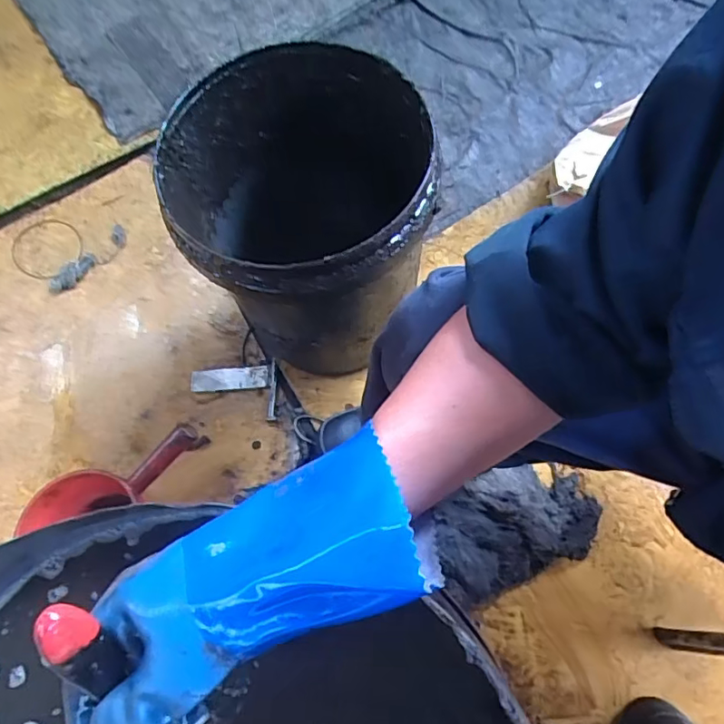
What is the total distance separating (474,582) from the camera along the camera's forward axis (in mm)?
664

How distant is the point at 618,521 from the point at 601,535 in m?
0.030

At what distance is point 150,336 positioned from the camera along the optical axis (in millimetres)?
865

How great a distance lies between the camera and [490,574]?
2.240ft

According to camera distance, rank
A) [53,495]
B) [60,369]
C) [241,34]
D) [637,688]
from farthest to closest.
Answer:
[241,34] > [60,369] > [53,495] > [637,688]

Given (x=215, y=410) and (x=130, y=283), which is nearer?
(x=215, y=410)

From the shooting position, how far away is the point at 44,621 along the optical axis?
0.806 feet

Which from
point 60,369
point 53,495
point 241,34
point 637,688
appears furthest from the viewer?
point 241,34

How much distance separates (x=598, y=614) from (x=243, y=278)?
60.2cm

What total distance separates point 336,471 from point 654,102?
0.221 meters

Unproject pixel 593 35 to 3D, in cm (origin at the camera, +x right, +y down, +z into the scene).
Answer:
(34.4, -48.4, 80.7)

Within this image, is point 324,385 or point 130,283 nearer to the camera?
point 324,385

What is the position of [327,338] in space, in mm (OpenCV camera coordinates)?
(-44, -30, 703)

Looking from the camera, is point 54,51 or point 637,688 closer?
point 637,688

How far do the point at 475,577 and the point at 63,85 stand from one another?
110.8 centimetres

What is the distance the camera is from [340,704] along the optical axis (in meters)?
0.435

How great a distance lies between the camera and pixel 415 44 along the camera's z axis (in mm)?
887

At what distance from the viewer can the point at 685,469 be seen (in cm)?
40.6

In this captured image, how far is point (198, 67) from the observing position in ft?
3.249

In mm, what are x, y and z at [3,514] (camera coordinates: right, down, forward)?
(-524, 223, 794)

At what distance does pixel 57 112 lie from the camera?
100.2cm

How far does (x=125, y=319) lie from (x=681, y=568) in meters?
0.880

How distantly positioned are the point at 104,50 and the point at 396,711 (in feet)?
3.900
